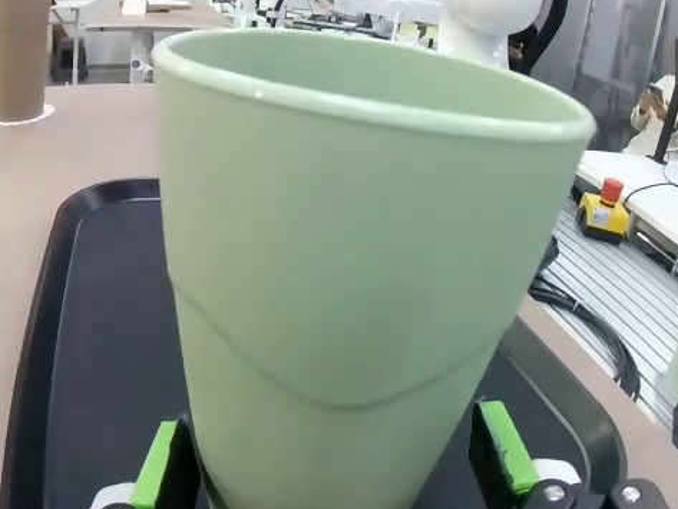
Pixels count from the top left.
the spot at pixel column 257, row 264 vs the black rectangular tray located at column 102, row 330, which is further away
black rectangular tray located at column 102, row 330
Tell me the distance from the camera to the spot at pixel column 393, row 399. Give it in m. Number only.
0.091
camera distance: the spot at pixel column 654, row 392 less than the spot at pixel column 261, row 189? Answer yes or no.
no
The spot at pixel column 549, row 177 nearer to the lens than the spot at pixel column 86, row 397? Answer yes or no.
yes
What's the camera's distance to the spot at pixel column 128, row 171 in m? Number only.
0.465
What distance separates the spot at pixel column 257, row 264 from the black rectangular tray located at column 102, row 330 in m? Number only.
0.216
